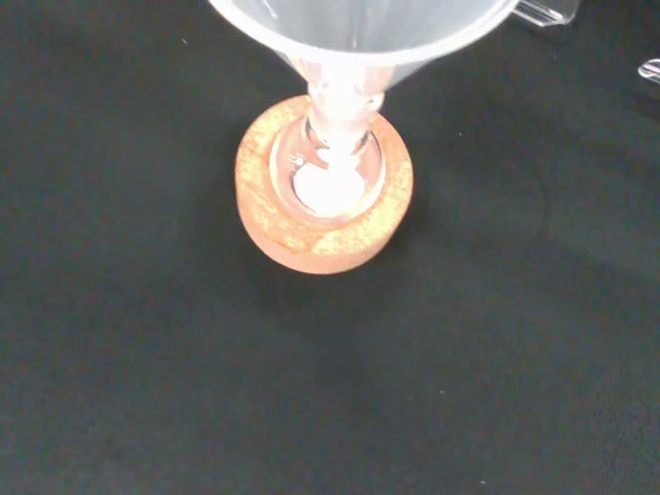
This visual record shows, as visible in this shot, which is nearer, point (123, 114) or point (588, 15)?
point (123, 114)

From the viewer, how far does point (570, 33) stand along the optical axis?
1.161 feet

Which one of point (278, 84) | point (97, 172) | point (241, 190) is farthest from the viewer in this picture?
point (278, 84)

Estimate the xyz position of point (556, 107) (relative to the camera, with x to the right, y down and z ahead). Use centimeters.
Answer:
(11.9, -7.5, 33.8)

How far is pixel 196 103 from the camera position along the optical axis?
1.028 ft

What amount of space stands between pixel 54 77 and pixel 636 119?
0.986 ft

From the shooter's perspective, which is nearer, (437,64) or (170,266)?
(170,266)

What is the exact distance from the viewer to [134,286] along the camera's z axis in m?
0.28

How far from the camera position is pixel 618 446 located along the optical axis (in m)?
0.29

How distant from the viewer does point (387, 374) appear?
11.23 inches

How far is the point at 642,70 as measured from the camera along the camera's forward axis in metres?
0.35

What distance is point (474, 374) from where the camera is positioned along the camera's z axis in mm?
290

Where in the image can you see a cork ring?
(325, 210)

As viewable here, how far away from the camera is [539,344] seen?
0.979ft

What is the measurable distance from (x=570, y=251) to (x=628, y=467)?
103 millimetres

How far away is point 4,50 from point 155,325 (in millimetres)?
157

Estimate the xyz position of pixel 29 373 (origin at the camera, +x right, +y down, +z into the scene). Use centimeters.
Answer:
(-12.7, 5.3, 26.7)

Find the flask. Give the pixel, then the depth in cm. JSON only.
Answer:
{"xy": [329, 170], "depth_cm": 26.5}

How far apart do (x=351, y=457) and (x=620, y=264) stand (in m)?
0.16
